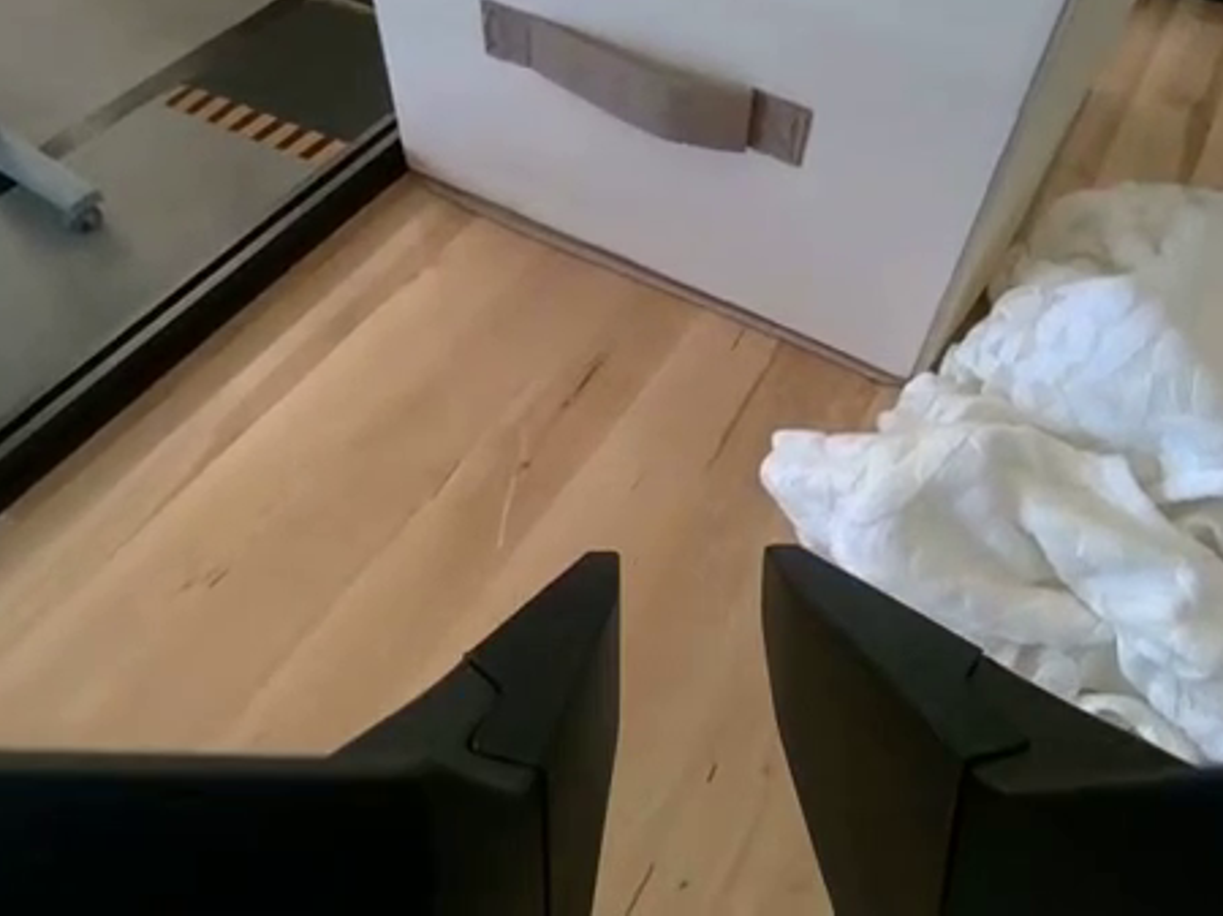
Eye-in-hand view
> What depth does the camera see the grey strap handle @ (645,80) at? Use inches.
The grey strap handle @ (645,80) sits about 12.8in away.
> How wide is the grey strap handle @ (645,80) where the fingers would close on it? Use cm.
Roughly 2.6cm.
